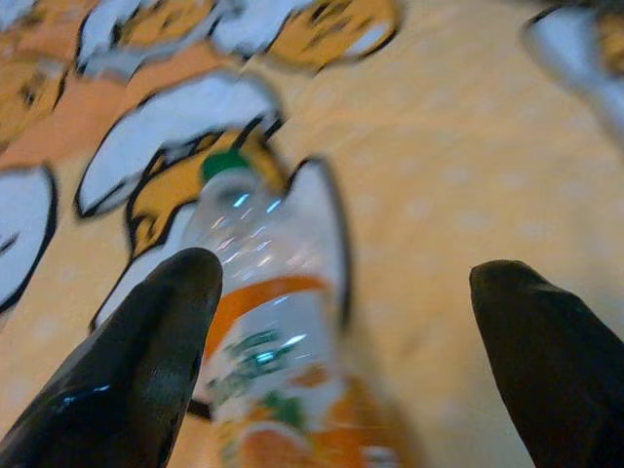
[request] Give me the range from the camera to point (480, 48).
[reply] 23.6 centimeters
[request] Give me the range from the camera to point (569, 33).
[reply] 22.5 centimeters
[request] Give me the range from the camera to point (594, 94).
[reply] 19.5 centimeters
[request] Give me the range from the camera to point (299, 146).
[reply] 21.5 centimeters
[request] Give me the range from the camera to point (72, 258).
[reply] 20.1 centimeters
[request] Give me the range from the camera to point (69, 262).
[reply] 19.9 centimeters
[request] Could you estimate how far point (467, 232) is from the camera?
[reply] 16.5 centimeters
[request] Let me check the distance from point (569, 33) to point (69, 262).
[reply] 29.7 centimeters
